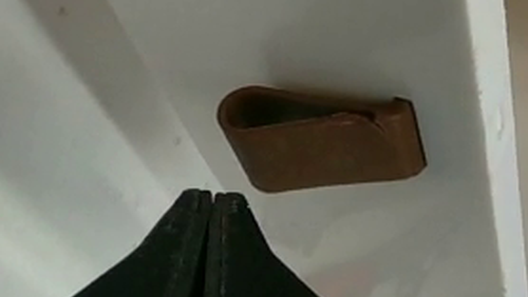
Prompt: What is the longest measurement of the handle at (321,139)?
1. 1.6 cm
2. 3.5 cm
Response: 2. 3.5 cm

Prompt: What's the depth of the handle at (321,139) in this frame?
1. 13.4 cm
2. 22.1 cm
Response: 1. 13.4 cm

